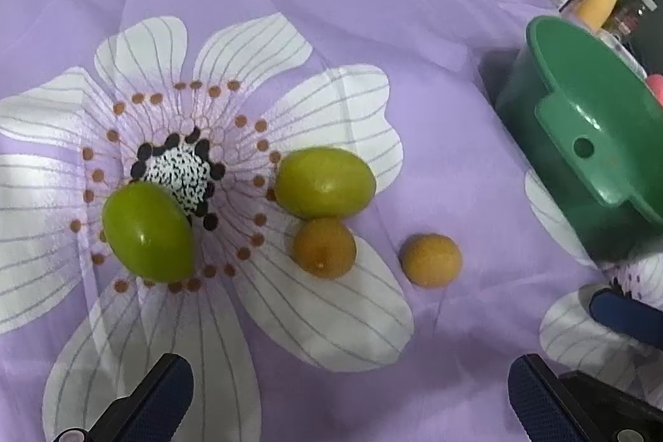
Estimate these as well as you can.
- On the horizontal interval spanning the centers of the green fruit at pixel column 149, row 235 and the yellow-green fruit at pixel column 318, row 181, which end, right or left, is the green fruit at pixel column 149, row 235 at?
(1) right
(2) left
- 2
- With pixel columns counted from the left edge, is the green fruit at pixel column 149, row 235's column minus the centre column positive or negative?
(1) positive
(2) negative
- 2
